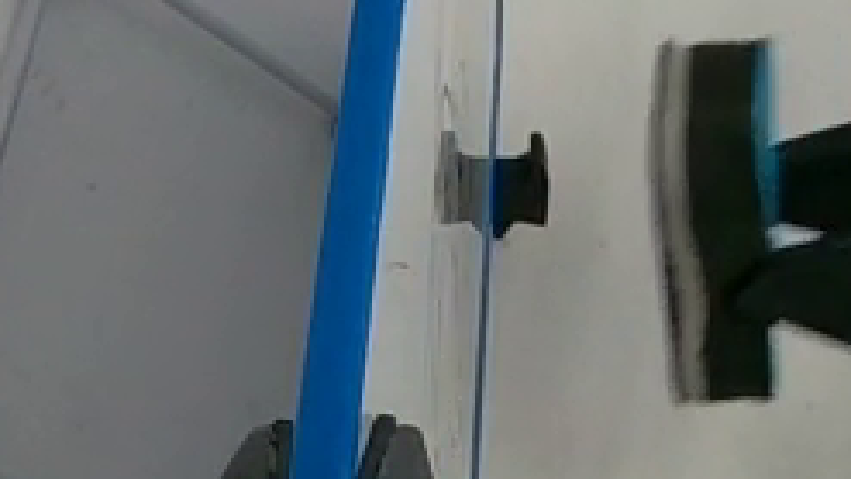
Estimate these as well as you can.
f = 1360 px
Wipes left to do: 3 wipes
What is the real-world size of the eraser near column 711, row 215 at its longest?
6.9 cm.
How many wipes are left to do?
3 wipes
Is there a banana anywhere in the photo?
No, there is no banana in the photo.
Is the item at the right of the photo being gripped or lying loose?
Being gripped
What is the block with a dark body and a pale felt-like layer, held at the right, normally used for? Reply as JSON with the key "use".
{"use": "wiping marks off a whiteboard"}
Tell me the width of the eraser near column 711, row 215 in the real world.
2.1 cm.
